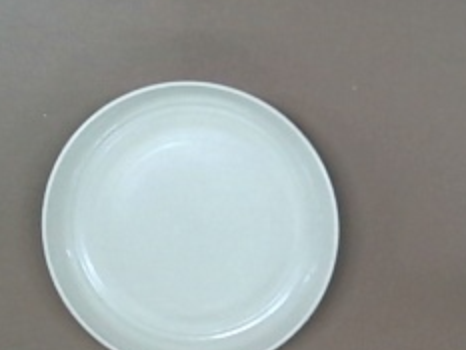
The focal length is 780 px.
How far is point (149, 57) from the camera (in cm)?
52.3
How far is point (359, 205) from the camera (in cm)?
53.5
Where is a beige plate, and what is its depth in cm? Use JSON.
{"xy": [191, 229], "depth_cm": 53.5}
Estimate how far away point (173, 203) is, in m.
0.53
